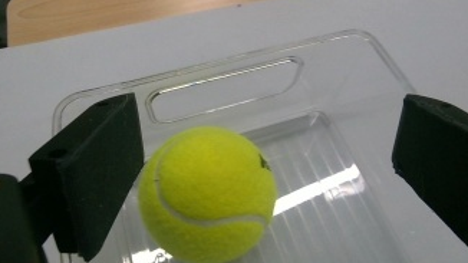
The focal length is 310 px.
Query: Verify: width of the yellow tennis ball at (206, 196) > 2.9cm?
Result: Yes
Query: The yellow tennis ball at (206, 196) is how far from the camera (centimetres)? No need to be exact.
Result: 13cm
